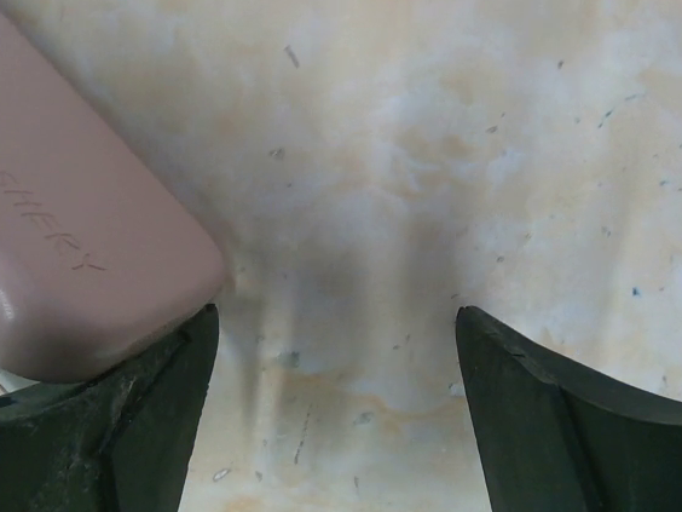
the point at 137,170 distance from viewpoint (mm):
131
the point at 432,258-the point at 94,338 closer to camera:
point at 94,338
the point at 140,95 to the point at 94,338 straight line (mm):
92
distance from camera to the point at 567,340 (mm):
150
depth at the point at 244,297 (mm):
155
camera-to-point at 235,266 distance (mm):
154
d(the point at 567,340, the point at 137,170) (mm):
140
